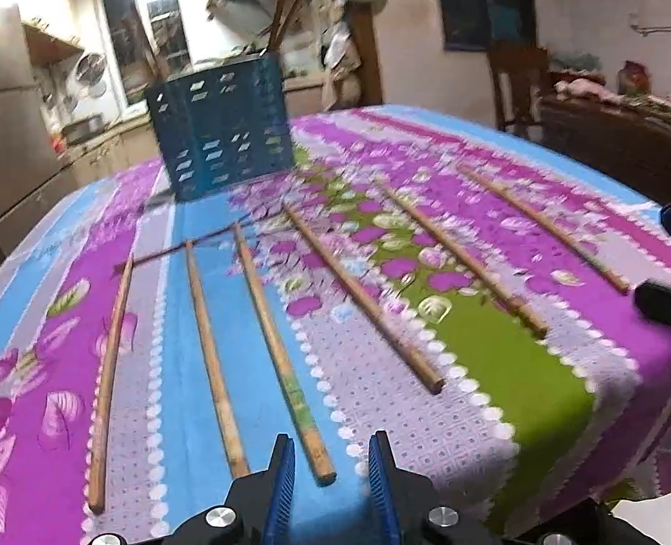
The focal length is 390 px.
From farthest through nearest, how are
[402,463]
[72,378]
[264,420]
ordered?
[72,378]
[264,420]
[402,463]

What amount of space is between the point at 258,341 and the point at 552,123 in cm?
119.5

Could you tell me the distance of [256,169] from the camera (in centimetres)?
41.5

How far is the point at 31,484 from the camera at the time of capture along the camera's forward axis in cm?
11.9

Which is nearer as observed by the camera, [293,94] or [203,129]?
[203,129]

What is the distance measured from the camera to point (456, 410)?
0.137m

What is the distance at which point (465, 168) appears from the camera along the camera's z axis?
382 millimetres

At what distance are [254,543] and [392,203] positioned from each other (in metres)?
0.280

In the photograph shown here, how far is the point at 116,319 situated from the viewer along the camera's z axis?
0.717 feet

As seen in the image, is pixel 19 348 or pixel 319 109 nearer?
pixel 19 348

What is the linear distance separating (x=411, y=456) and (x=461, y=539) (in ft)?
0.214

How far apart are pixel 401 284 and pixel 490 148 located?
335 mm

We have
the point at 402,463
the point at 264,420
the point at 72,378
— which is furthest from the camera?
the point at 72,378

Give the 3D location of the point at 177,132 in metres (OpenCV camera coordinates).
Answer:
(-0.164, -0.155, 0.367)

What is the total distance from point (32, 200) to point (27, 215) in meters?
0.064

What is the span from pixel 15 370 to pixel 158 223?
208mm

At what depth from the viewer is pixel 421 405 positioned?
142mm

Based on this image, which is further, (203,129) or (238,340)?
(203,129)

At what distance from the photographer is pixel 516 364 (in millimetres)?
153

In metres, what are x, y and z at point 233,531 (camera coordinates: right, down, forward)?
(-0.021, 0.052, 0.064)

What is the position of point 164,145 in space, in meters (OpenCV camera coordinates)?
(-0.182, -0.146, 0.376)

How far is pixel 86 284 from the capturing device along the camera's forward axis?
11.11 inches

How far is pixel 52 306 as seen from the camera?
0.861ft
